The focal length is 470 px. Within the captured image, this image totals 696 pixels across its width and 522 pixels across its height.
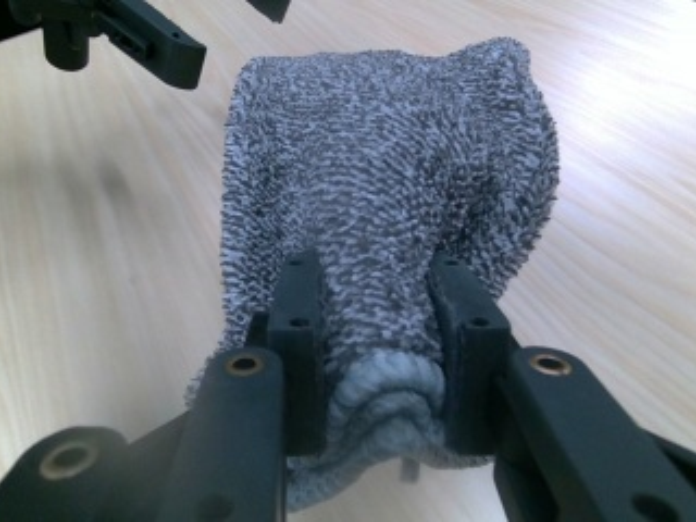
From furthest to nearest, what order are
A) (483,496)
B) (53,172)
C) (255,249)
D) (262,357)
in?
1. (53,172)
2. (483,496)
3. (255,249)
4. (262,357)

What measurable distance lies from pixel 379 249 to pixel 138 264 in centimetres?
20.8

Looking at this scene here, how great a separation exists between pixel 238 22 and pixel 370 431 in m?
0.453

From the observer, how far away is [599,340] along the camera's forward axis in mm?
202

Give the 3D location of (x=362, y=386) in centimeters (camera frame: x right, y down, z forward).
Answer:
(0.2, 2.0, 7.7)

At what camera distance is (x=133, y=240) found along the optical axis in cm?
27.0

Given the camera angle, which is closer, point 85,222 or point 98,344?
point 98,344

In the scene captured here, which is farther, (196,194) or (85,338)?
(196,194)

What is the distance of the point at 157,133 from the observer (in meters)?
0.337

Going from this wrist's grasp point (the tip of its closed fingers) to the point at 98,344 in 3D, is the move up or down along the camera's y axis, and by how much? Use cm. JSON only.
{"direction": "down", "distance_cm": 3.5}

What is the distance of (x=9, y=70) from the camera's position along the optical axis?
0.434 metres

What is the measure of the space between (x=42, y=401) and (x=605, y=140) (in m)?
0.328

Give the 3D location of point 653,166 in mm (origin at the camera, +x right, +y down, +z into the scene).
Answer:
(167, -52, 263)

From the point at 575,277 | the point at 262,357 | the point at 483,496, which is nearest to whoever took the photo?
the point at 262,357

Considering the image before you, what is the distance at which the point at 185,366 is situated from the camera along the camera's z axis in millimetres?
214

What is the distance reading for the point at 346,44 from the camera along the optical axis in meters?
0.387

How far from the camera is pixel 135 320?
23.4 centimetres

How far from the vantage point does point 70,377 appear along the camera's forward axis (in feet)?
0.711

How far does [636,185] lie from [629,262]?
0.055 metres

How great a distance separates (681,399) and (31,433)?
268 mm

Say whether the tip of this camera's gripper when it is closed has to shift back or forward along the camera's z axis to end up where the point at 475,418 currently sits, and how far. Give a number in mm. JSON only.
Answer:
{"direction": "back", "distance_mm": 34}

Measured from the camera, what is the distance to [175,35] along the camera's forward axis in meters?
0.182

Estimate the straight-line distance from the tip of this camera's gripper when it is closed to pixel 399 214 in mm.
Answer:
25

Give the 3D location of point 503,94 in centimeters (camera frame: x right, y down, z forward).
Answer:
(3.6, -3.9, 11.1)

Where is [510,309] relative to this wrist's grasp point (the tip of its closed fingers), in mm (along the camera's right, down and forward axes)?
(68, 16, 103)

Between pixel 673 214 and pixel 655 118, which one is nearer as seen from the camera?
pixel 673 214

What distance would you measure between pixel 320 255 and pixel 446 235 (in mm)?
31
